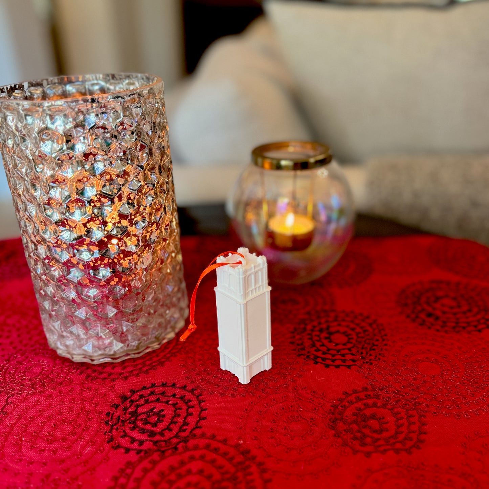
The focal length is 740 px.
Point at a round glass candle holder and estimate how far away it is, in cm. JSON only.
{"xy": [294, 209], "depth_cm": 61.0}
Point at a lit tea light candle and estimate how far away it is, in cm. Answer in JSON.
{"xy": [290, 231], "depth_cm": 57.5}
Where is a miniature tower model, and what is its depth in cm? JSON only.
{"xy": [243, 315], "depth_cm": 46.0}
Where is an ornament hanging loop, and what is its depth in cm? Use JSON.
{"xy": [194, 292], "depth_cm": 47.7}
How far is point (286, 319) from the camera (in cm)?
54.0
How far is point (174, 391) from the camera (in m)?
0.474
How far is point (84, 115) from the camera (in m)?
0.443
